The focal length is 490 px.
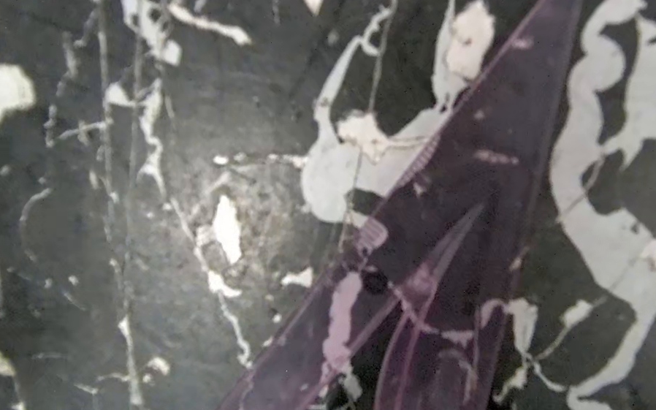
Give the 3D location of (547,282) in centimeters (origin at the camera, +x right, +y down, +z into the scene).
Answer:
(3.9, 1.3, 8.3)

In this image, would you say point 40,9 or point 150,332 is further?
point 150,332

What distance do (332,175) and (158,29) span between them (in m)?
0.033

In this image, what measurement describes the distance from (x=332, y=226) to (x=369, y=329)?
2.1 cm

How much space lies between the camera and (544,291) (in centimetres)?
8.4

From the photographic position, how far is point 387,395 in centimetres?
9.8

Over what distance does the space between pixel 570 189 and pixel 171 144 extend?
0.066 meters

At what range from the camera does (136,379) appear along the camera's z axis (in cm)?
10.7

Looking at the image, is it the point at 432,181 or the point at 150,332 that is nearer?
the point at 432,181

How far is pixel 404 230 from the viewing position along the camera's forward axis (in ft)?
0.277

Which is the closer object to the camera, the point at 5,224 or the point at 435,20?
the point at 435,20

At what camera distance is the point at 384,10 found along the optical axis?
71mm

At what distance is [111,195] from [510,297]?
71mm

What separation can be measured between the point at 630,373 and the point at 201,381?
3.26 inches

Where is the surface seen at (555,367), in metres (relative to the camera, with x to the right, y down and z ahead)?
(0.044, 0.029, 0.090)

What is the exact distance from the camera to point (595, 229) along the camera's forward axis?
0.078 m

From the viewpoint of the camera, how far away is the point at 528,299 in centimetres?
8.5

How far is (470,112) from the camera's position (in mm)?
74

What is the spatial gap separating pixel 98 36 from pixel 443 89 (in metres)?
0.053

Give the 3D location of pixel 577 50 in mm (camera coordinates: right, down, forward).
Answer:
(38, -22, 67)

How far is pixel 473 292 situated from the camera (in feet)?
0.284
